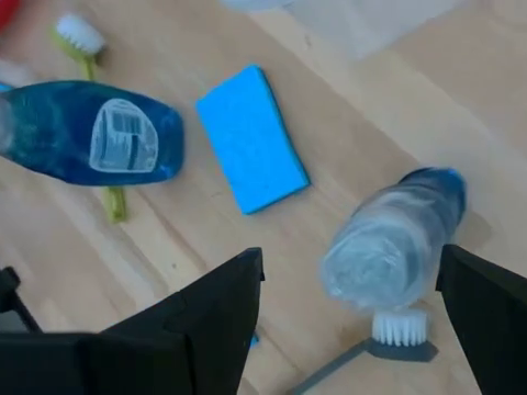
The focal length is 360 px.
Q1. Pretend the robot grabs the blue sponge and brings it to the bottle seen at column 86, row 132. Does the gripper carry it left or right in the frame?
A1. Left.

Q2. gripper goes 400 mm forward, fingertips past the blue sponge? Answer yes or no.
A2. Yes.

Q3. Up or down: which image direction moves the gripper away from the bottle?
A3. Down.

